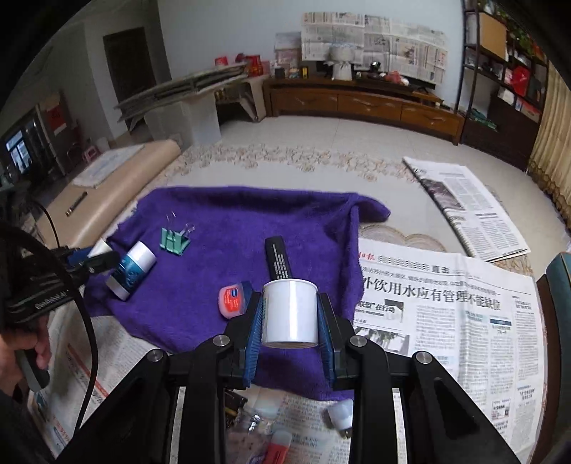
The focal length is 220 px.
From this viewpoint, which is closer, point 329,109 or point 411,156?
point 411,156

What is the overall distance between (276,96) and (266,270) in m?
1.99

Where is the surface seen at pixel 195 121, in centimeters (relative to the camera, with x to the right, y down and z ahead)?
(-64.2, -83.3, 122.3)

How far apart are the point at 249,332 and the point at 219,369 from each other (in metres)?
0.02

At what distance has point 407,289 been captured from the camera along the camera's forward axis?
0.21 meters

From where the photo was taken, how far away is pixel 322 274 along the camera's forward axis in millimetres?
231

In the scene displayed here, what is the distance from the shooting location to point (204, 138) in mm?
1406

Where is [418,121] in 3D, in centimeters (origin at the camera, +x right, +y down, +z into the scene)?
(110.9, -105.9, 143.9)

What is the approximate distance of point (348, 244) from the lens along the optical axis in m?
0.22

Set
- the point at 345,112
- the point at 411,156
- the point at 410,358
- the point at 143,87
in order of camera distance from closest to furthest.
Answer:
the point at 410,358 → the point at 411,156 → the point at 345,112 → the point at 143,87

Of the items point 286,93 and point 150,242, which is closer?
point 150,242

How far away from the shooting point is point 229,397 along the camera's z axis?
0.15 meters

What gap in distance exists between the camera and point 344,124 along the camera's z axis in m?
1.62

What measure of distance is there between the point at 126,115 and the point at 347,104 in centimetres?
180.1

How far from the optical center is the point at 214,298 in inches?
8.67

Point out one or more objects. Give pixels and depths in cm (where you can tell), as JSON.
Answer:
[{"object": "white round cap", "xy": [289, 312], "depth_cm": 9.9}, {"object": "pink highlighter", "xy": [278, 446]}, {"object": "small white bulb", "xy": [340, 415], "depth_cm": 12.6}, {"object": "clear pill bottle", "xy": [257, 424]}]

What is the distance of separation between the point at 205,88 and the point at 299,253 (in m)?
1.28

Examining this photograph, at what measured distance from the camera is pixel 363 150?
1.30 metres
